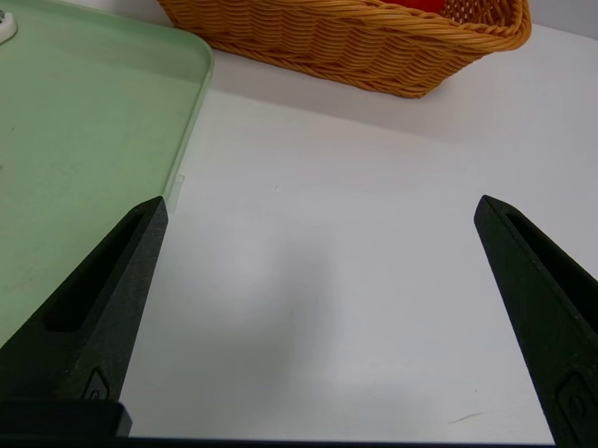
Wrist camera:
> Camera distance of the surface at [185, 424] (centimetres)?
approximately 20 centimetres
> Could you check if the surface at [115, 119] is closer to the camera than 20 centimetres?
no
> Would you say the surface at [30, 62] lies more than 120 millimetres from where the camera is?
yes
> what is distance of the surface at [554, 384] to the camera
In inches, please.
approximately 3 inches
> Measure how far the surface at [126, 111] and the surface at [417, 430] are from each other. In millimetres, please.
approximately 278 millimetres
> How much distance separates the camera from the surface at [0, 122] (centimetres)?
approximately 26 centimetres
